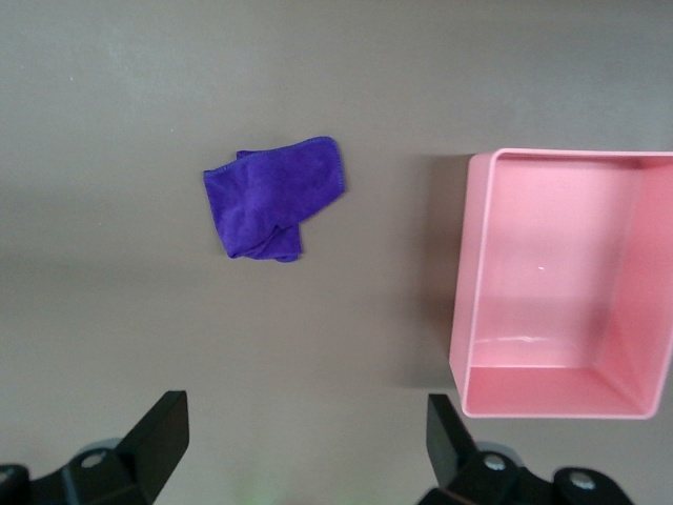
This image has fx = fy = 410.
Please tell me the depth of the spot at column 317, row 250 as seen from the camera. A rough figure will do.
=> Approx. 544 mm.
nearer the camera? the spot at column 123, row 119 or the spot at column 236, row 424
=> The spot at column 123, row 119.
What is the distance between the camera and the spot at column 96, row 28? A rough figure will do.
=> Approx. 467 mm.
